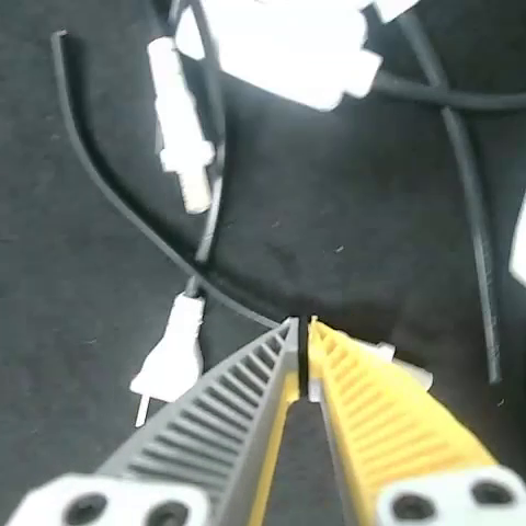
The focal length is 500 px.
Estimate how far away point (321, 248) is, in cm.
17.7
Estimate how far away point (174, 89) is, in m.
0.15
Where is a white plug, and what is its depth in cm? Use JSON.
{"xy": [186, 152], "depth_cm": 15.2}
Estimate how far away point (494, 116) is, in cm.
16.5
